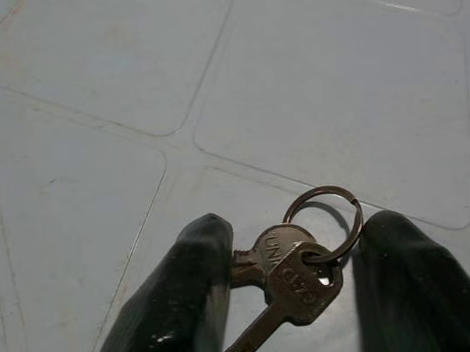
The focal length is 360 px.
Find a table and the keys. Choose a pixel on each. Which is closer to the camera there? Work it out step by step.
Table: at (337, 96), depth: about 14.2 cm
Keys: at (288, 274), depth: about 10.2 cm
Depths: 10.2 < 14.2
Closer: keys
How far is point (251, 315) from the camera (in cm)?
10.2
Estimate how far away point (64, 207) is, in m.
0.119
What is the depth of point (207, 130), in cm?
13.5
